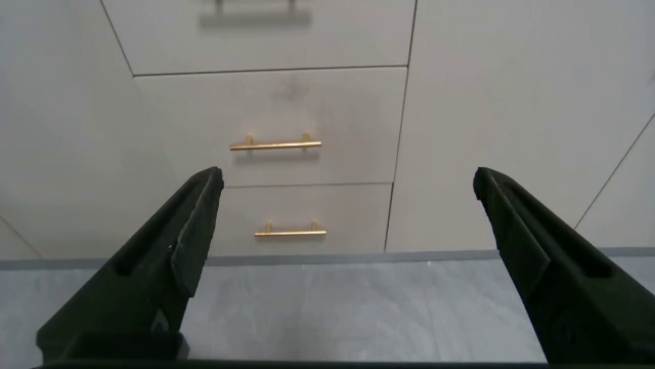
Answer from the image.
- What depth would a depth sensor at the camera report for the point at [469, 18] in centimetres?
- 43.8cm
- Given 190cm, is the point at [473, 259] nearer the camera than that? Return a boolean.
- true
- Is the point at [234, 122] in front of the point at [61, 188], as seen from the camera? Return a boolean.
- true
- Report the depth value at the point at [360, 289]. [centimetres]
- 80.0cm
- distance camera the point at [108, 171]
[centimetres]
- 61.0cm
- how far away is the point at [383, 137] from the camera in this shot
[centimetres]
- 55.8cm
